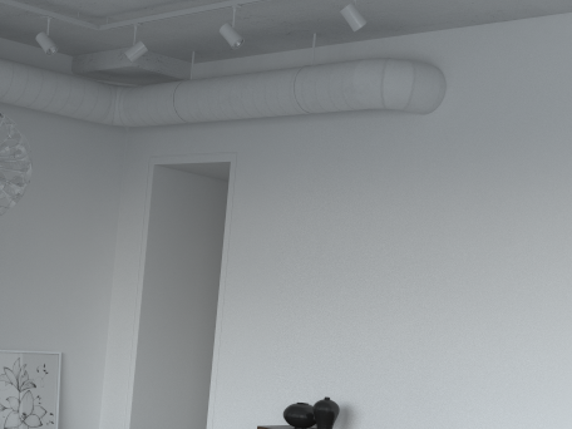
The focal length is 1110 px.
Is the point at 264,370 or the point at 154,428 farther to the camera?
the point at 154,428

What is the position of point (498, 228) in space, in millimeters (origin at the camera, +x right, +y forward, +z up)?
(1255, 6513, -85)

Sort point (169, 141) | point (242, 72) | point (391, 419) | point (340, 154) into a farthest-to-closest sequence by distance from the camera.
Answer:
point (169, 141) > point (242, 72) > point (340, 154) > point (391, 419)

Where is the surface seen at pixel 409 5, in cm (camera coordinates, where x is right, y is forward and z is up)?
(72, 655, 122)

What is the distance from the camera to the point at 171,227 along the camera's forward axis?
917cm

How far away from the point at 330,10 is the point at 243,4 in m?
0.57

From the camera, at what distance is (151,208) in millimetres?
9030

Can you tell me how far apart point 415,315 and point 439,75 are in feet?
4.90

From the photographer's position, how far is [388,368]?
23.0 feet

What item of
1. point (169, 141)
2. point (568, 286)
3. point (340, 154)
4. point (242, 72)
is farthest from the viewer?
point (169, 141)

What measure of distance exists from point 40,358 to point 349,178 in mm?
3006

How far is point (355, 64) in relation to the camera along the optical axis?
6960 millimetres

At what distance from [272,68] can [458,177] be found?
6.43 ft

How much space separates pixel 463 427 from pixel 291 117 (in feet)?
8.56

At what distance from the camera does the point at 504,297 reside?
6.42m

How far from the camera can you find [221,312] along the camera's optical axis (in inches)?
324

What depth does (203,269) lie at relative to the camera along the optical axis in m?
9.40

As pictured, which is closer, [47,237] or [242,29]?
[242,29]

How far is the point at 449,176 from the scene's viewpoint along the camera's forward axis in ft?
22.4

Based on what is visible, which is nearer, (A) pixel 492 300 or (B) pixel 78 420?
(A) pixel 492 300

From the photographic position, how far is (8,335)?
8599mm

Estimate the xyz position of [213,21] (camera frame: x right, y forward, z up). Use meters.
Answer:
(-0.47, 7.41, 1.26)

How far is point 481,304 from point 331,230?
1355 mm
